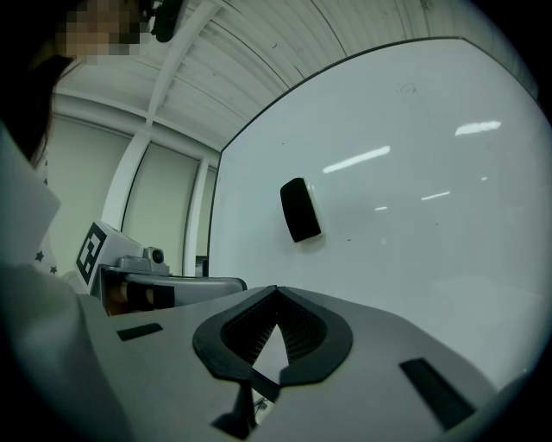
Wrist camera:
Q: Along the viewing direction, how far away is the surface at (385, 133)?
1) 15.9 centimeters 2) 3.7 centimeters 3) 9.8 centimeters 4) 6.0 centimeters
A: 1
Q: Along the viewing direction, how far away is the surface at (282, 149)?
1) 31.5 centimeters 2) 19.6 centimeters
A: 1
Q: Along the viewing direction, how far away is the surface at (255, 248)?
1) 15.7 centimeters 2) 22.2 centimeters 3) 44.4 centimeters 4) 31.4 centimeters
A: 4
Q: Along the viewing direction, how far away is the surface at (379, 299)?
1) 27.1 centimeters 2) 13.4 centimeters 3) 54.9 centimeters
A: 2
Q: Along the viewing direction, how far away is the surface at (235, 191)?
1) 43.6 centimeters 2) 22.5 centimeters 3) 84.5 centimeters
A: 1
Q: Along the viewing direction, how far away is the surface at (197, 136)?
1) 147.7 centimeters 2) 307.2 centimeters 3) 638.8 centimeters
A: 1
